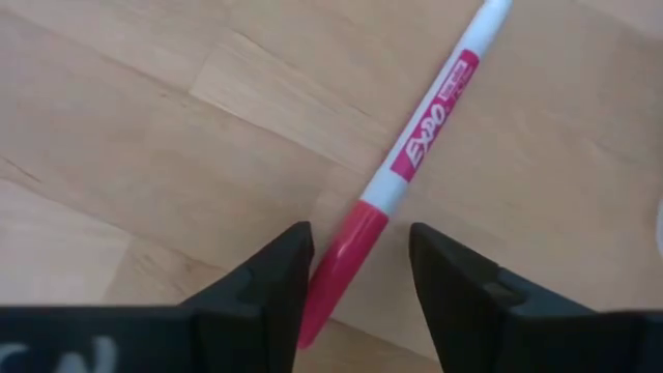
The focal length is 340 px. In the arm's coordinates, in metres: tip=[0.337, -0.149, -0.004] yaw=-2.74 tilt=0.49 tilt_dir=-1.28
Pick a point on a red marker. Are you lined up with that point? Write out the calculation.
Red marker: pixel (408, 165)
Spot straight below the gripper: (362, 241)
Offset right in the image ≈ 0.014 m
Offset up in the image ≈ 0.023 m
Image right, in the arm's axes = (cos(yaw), sin(yaw)) = (cos(-2.74), sin(-2.74)) = (-0.920, -0.391)
Image up, in the arm's axes = (-sin(yaw), cos(yaw)) = (0.391, -0.920)
Move = offset right × image right + offset up × image up = 0.014 × (-0.920, -0.391) + 0.023 × (0.391, -0.920) = (-0.004, -0.027) m
New position = tip + move = (0.337, -0.149) + (-0.004, -0.027) = (0.333, -0.176) m
Distance to move = √((-0.004)² + (-0.027)²) = 0.027 m
Lined up (within 0.02 m)? 0.027 ≥ 0.02, so no
